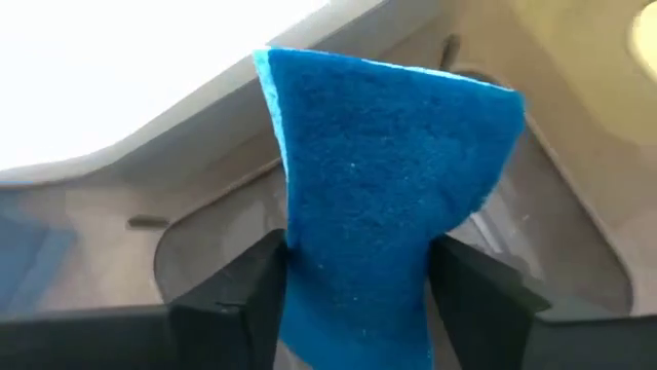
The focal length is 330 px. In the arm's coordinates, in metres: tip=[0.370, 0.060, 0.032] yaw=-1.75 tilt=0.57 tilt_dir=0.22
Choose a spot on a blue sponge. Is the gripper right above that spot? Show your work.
Blue sponge: pixel (370, 185)
Going straight down, the gripper lands at: (362, 245)
Error right in the picture ~ 0.006 m
Error up in the picture ~ 0.015 m
Picture right, in the arm's axes = (cos(yaw), sin(yaw)) = (cos(-1.75), sin(-1.75)) = (-0.178, -0.984)
Picture up, in the arm's axes = (-sin(yaw), cos(yaw)) = (0.984, -0.178)
Move = error right * picture right + error up * picture up = 0.006 * (-0.178, -0.984) + 0.015 * (0.984, -0.178) = (0.014, -0.009) m
Target = tip + move = (0.370, 0.060) + (0.014, -0.009) = (0.384, 0.051) m
Distance to move = sqrt(0.014**2 + (-0.009)**2) = 0.017 m
Lined up (within 0.02 m)? 0.017 < 0.02, so yes
